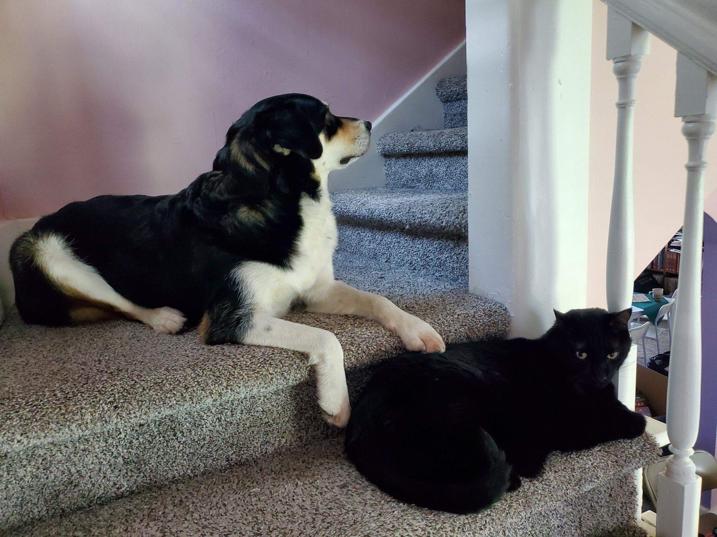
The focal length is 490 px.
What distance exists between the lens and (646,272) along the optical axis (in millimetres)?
5393

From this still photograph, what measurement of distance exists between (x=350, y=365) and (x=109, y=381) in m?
0.42

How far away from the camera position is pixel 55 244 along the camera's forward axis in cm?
117

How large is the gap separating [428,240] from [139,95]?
106cm

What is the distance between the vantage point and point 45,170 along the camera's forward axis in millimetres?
1496

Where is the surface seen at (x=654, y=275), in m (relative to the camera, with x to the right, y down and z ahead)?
(3.20, 0.08, 5.28)

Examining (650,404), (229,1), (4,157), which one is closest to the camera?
(4,157)

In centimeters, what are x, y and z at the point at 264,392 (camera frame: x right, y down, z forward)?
(-16, 22, 85)

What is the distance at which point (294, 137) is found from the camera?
3.36 ft

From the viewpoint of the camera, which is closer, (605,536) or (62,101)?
(605,536)

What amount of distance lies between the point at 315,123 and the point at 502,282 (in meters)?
0.57

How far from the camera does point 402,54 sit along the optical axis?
83.7 inches

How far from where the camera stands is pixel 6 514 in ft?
2.52

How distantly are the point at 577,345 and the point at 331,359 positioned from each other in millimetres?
451

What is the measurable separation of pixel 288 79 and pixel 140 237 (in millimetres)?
993

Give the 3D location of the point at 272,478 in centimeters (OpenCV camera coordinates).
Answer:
(-15, 36, 84)

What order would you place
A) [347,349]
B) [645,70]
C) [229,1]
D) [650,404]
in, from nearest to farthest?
[347,349] → [645,70] → [229,1] → [650,404]

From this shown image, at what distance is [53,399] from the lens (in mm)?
748

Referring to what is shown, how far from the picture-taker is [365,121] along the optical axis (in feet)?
4.08

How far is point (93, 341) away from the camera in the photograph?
40.3 inches

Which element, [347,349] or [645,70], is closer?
[347,349]

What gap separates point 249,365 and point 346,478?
0.25m

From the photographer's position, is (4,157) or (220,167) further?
(4,157)
